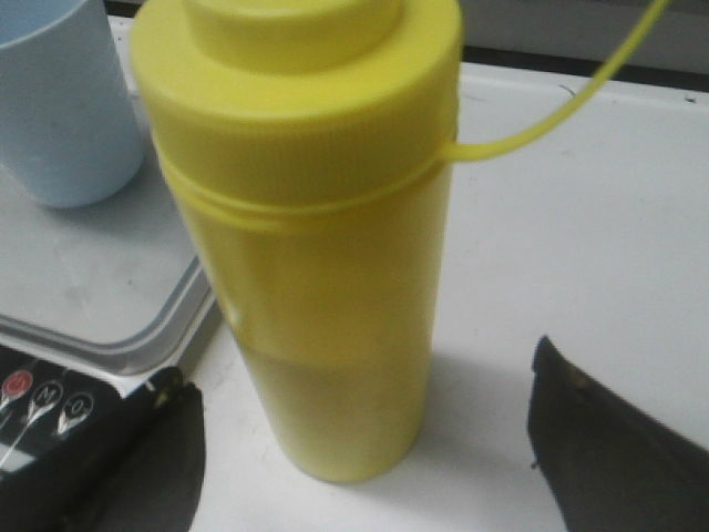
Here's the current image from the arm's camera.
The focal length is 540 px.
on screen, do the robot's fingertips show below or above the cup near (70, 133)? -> below
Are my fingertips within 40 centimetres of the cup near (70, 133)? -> yes
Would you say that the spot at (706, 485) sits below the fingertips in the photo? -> yes
